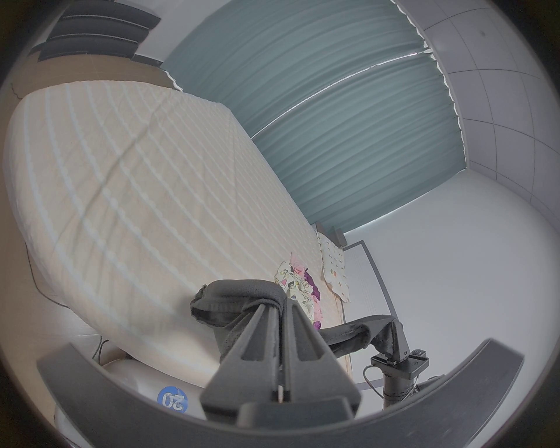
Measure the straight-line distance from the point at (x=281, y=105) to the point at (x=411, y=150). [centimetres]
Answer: 159.8
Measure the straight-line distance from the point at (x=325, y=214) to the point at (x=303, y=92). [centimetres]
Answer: 144.8
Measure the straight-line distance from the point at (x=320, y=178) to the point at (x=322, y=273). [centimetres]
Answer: 106.9
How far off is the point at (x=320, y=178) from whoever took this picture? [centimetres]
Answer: 169.9
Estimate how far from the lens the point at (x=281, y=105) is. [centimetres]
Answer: 131.5
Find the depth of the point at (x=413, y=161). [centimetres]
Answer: 139.1
